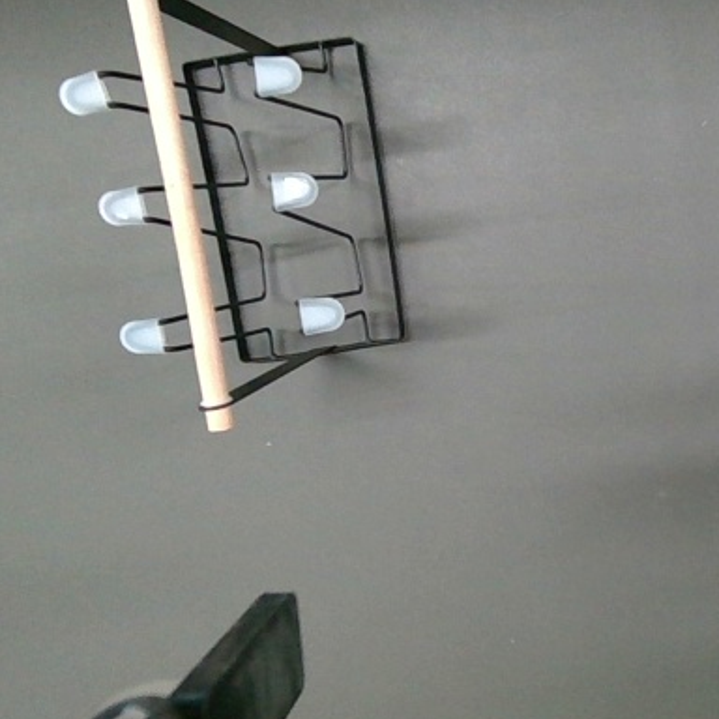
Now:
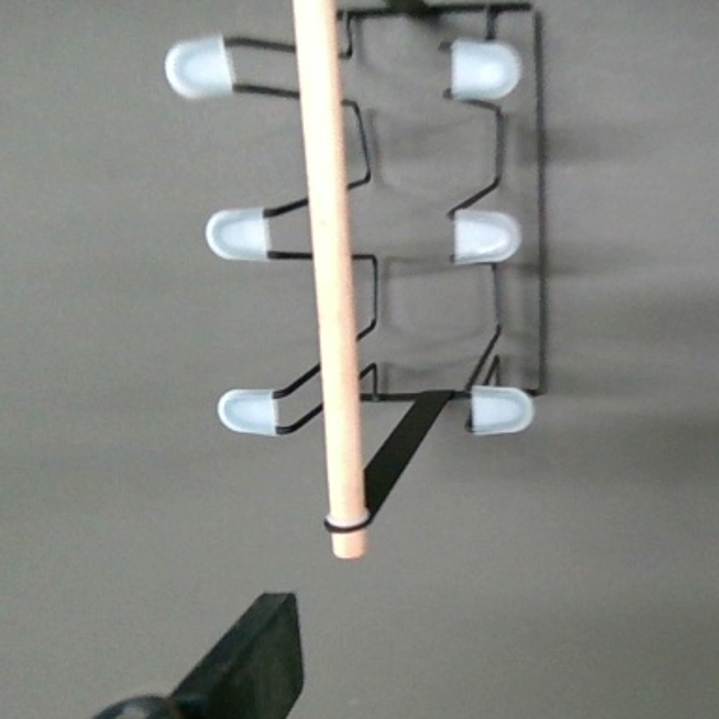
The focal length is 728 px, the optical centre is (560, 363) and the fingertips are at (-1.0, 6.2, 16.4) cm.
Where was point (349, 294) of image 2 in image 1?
[197, 237]
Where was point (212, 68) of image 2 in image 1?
[91, 92]
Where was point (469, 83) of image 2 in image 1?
[265, 85]
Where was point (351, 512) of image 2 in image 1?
[217, 396]
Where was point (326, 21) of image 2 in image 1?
[159, 51]
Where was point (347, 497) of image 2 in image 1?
[213, 385]
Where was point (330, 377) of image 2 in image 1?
[190, 295]
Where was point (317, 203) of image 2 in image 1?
[167, 172]
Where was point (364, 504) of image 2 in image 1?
[227, 391]
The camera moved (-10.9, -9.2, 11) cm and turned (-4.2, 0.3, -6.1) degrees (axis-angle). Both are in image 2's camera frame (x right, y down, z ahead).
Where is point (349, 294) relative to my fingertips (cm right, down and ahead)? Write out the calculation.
Same point in image 1: (197, 237)
Lens distortion: small
Corrected for the turn = (197, 237) rotated by (4.2, -0.3, 6.1) degrees = (204, 142)
Parallax in y = 142 - 294 = -152 px
Pixels from centre = 142 - 363 = -221 px
Depth = (focal length · move down - pixels from centre · move ahead) / parallax = (728 · (-9.2) - (-221) · 11) / (-152) = (-6697.6 - (-2431)) / (-152) = -4266.6 / (-152) = 28.1 cm
Right of the camera = (x - centre x) · depth / focal length = (349 - 560) · 28.1 / 728 = -8.1 cm
Down from the camera = (y - centre y) · depth / focal length = (294 - 363) · 28.1 / 728 = -2.7 cm
From the fingertips = (right, down, depth) - fingertips = (-8.1, -2.7, 28.1) - (-1.0, 6.2, 16.4) = (-7.1, -8.9, 11.7) cm
Between the fingers? no
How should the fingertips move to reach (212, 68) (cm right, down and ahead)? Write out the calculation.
Same point in image 1: (91, 92)
Lens distortion: small
Corrected for the turn = (91, 92) rotated by (4.2, -0.3, 6.1) degrees = (105, -23)
Parallax in x = 105 - 212 = -107 px
Pixels from centre = 105 - 560 = -455 px
Depth = (focal length · move right - pixels from centre · move ahead) / parallax = (728 · (-10.9) - (-455) · 11) / (-107) = (-7935.2 - (-5005)) / (-107) = -2930.2 / (-107) = 27.4 cm
Right of the camera ≈ -13.3 cm
Down from the camera ≈ -11.3 cm
From the fingertips = (right, down, depth) - fingertips = (-13.3, -11.3, 27.4) - (-1.0, 6.2, 16.4) = (-12.3, -17.5, 11.0) cm
Between the fingers? no
